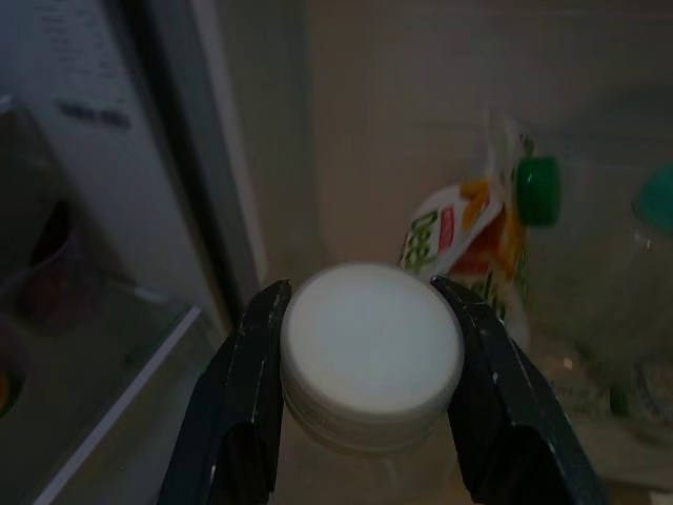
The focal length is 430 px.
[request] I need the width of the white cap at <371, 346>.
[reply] 3.4 cm
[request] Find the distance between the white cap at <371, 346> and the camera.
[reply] 8.0 cm
